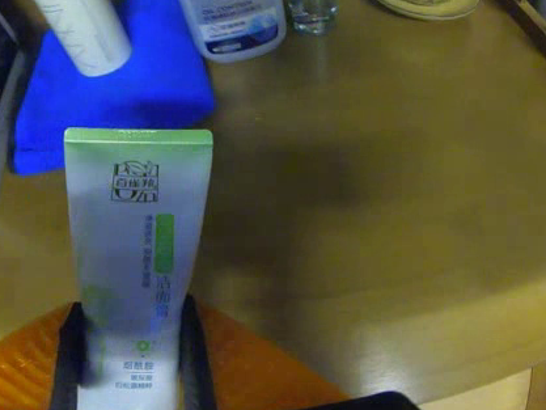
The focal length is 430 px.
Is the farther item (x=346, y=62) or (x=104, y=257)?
(x=346, y=62)

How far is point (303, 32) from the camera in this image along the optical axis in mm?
272

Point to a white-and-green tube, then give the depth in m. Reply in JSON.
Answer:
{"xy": [134, 265], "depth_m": 0.116}

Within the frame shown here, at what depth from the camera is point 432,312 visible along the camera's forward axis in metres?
0.189

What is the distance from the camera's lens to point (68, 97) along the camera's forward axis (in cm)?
23.7

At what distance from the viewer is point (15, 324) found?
0.196 meters

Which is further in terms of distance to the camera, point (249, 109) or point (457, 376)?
point (249, 109)

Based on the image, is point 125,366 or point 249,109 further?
point 249,109

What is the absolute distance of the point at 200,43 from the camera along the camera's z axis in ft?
0.810

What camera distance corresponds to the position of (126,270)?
0.116 m

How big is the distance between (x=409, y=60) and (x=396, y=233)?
0.130 m

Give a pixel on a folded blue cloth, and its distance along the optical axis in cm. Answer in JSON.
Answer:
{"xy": [130, 88], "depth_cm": 23.5}

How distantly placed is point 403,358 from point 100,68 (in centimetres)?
25.8

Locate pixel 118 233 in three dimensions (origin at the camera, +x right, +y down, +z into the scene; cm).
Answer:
(-4.1, 1.0, 11.0)

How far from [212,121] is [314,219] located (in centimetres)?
9.1

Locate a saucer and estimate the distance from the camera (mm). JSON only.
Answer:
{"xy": [431, 11], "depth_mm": 253}

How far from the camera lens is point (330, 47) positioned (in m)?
0.267

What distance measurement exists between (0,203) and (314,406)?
239 mm

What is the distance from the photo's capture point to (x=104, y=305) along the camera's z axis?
120 mm

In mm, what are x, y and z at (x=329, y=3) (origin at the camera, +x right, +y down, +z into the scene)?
(45, -145, 250)

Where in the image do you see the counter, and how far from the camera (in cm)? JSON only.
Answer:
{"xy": [405, 199], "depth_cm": 21.5}
